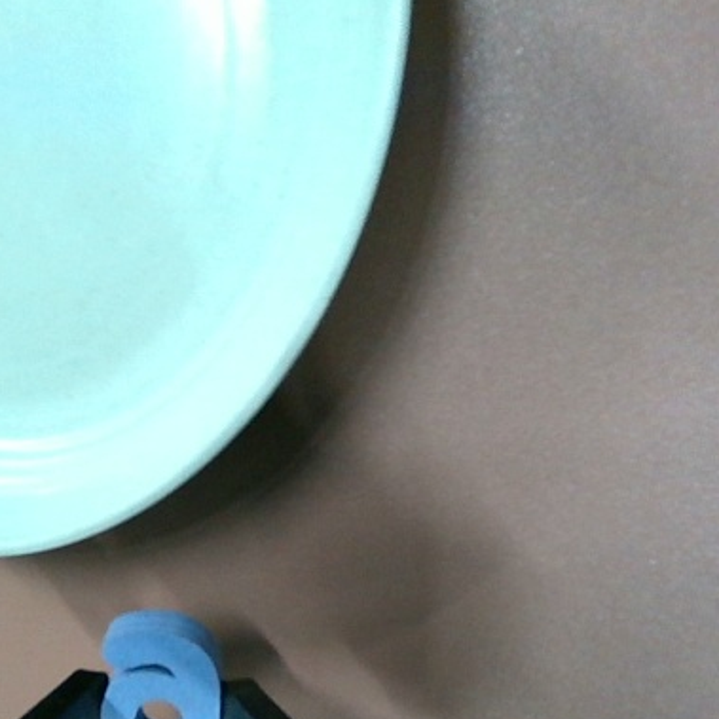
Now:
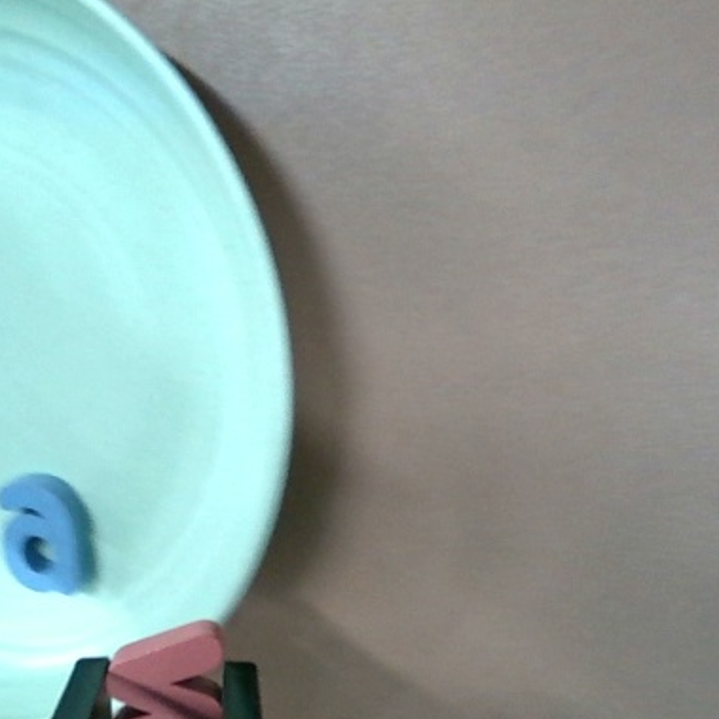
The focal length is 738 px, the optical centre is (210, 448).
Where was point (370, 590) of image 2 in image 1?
[396, 498]
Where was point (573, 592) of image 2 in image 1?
[654, 553]
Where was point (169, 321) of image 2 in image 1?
[238, 100]
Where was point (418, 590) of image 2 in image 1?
[455, 510]
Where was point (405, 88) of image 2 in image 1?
out of view
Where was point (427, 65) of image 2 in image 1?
out of view
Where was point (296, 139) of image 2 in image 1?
out of view
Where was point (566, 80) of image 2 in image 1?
out of view
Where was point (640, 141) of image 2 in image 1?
out of view
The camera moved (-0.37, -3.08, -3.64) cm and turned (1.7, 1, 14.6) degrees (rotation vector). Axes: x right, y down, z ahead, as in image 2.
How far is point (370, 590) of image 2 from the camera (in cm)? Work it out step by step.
In image 1: (396, 498)
Lens distortion: small
Without the rotation = (396, 498) rotated by (-1.7, -1, -14.6) degrees = (392, 473)
Shift in y = 473 - 590 = -117 px
Pixels from centre = 473 - 448 = 25 px
Depth = (focal length · move down - pixels from centre · move ahead) / shift = (738 · (-3.08) - 25 · (-3.64)) / (-117) = (-2273.04 - (-91)) / (-117) = -2182.04 / (-117) = 18.6 cm
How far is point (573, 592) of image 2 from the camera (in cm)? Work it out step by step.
In image 1: (654, 553)
Lens distortion: small
Without the rotation = (654, 553) rotated by (-1.7, -1, -14.6) degrees = (652, 461)
Shift in y = 461 - 592 = -131 px
Pixels from centre = 461 - 448 = 13 px
Depth = (focal length · move down - pixels from centre · move ahead) / shift = (738 · (-3.08) - 13 · (-3.64)) / (-131) = (-2273.04 - (-47.32)) / (-131) = -2225.72 / (-131) = 17.0 cm
